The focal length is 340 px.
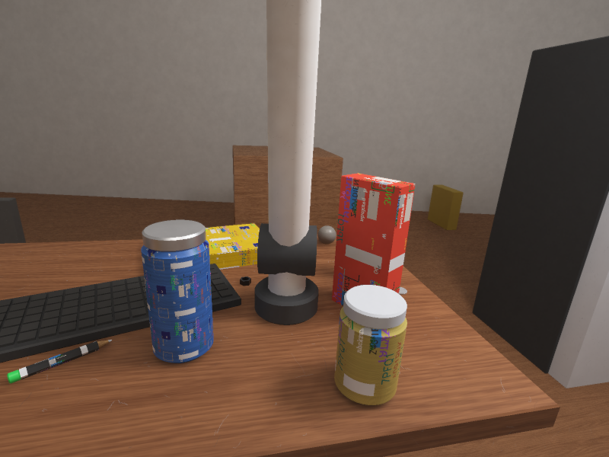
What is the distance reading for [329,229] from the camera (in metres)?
0.72

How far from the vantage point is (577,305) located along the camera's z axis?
1312mm

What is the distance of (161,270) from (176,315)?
0.05 meters

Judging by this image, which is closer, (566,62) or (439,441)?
(439,441)

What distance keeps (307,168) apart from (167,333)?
23.4 centimetres

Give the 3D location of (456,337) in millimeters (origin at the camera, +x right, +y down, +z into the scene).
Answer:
(197, 142, 445)

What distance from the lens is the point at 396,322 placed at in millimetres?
306

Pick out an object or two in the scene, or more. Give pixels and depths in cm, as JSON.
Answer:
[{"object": "ball", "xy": [326, 234], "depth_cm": 72.1}, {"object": "box", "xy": [371, 233], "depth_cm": 44.4}, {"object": "jar", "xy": [178, 289], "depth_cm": 34.4}, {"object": "pencil", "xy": [55, 361], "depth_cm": 36.2}]

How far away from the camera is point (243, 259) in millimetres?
617

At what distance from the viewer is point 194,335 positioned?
14.53 inches

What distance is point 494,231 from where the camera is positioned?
169.8 centimetres

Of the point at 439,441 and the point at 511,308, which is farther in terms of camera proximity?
the point at 511,308

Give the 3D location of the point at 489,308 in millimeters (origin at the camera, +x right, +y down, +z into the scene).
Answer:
(943, 405, 1741)

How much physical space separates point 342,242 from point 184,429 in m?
0.29

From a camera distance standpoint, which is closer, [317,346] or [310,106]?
[310,106]

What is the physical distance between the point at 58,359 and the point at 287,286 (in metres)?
0.26

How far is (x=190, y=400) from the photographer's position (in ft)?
1.09

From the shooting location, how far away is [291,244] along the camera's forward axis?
0.43 meters
